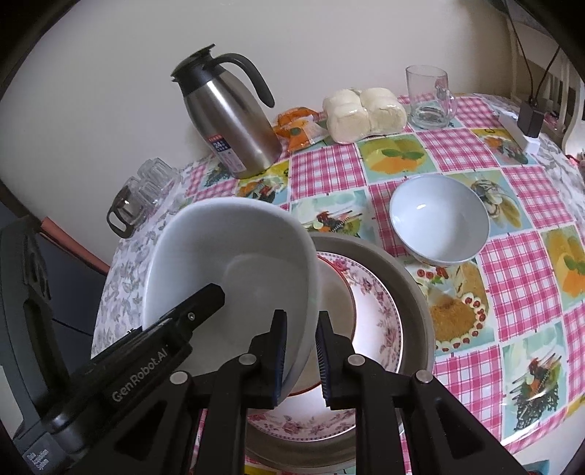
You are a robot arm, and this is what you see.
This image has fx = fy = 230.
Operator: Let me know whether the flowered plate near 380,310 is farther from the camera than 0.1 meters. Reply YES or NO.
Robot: YES
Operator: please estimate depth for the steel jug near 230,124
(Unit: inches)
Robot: 13
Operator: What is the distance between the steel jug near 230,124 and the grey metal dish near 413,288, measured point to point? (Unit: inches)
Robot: 15
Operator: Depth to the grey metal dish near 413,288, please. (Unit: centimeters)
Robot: 17
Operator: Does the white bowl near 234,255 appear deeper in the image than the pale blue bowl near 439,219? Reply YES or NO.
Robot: NO
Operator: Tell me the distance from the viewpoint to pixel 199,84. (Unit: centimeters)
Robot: 27
